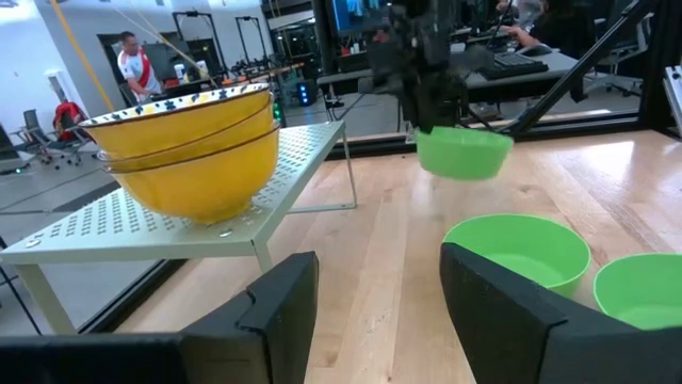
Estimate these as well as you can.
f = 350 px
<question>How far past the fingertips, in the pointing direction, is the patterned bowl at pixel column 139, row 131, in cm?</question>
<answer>8.7 cm</answer>
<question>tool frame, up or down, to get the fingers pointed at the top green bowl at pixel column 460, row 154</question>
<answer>down</answer>
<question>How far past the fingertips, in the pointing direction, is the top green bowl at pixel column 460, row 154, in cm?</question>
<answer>30.5 cm</answer>
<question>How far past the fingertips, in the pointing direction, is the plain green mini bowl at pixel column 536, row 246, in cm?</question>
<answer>20.7 cm</answer>
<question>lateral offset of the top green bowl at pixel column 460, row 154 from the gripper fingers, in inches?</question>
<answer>right 5.0 in</answer>
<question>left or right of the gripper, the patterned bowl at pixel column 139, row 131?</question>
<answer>left</answer>
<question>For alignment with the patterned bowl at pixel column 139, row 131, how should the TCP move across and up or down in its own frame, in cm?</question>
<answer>left 12.0 cm / up 2.5 cm</answer>
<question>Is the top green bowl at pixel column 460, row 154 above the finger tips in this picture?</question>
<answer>yes</answer>
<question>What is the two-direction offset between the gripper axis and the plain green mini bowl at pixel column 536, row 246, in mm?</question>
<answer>right 180 mm / down 109 mm</answer>
